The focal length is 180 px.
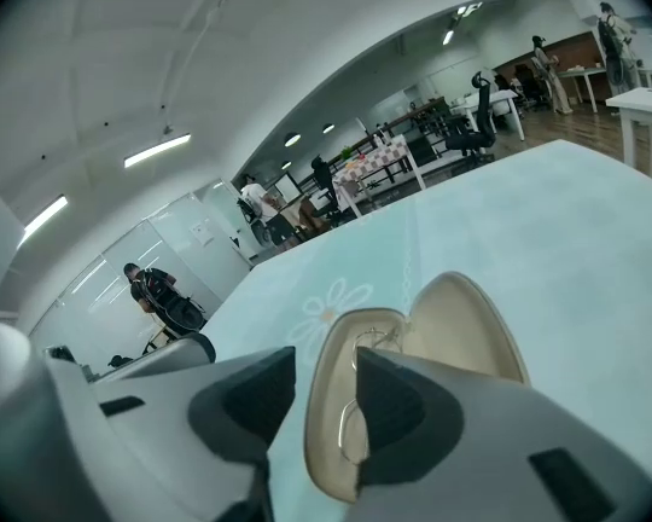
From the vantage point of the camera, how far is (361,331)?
0.584 feet

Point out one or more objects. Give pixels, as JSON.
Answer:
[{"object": "thin wire glasses", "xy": [349, 427]}, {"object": "lid", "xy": [466, 324]}]

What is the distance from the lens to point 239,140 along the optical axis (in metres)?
3.186

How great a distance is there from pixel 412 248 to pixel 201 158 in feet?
16.203

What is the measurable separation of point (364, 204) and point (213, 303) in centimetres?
341.5

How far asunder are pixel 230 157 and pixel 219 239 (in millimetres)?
1891

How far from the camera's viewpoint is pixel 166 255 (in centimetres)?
268.3

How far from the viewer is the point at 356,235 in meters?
0.454

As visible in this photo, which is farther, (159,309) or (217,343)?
(159,309)

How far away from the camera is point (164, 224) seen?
8.992 ft

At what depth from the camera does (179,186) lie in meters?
3.011

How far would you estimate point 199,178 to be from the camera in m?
3.371

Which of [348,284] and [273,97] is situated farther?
[273,97]

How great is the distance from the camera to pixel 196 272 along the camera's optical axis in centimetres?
307.3

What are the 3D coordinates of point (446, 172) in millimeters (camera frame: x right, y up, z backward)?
(1659, 1227, -2103)

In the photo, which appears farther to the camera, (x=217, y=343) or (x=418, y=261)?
(x=217, y=343)

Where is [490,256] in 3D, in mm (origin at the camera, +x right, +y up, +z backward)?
(199, 5, -176)

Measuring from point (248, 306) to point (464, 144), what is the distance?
8.206 ft
